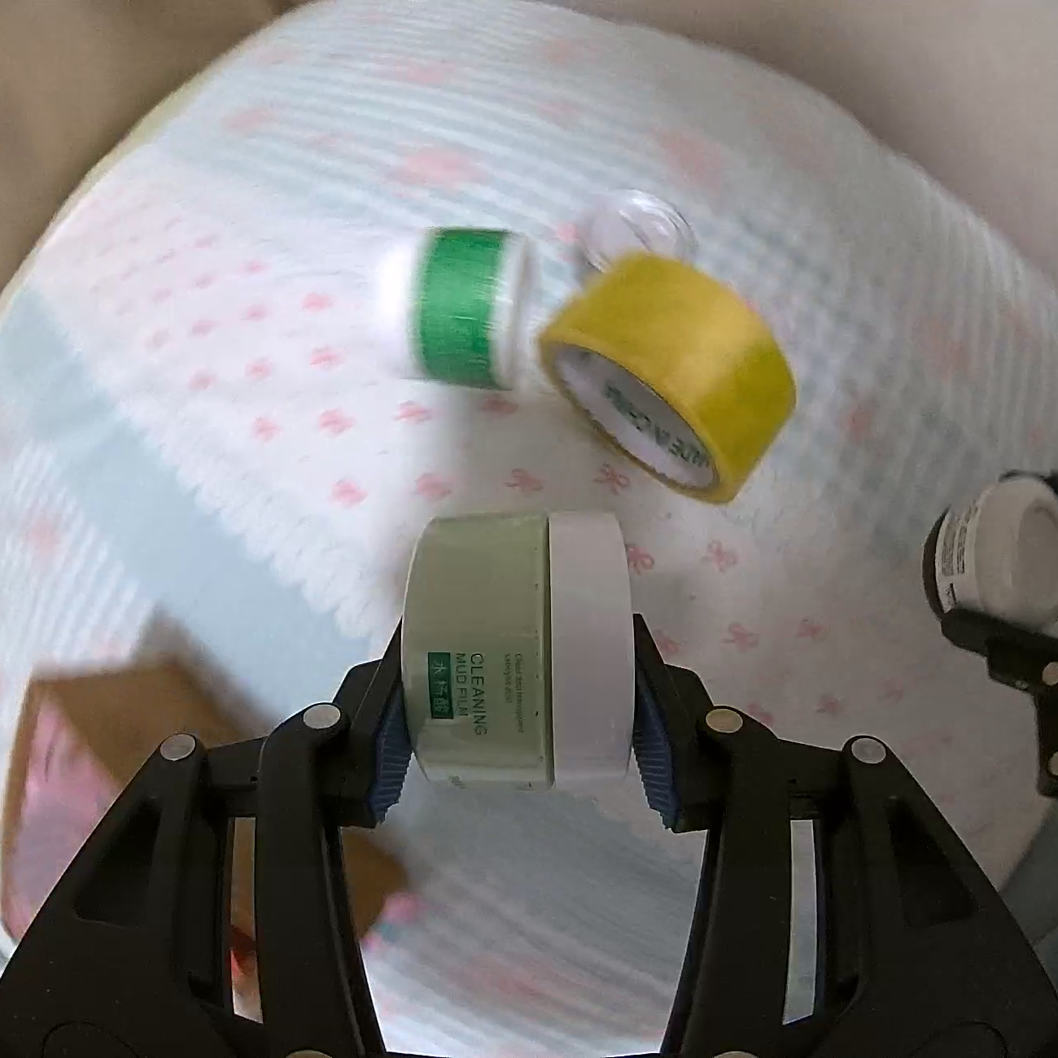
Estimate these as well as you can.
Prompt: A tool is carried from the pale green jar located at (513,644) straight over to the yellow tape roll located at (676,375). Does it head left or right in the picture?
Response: right

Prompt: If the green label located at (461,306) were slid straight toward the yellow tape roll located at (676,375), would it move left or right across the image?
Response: right

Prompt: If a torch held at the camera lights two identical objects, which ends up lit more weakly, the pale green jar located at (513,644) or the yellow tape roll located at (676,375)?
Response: the yellow tape roll

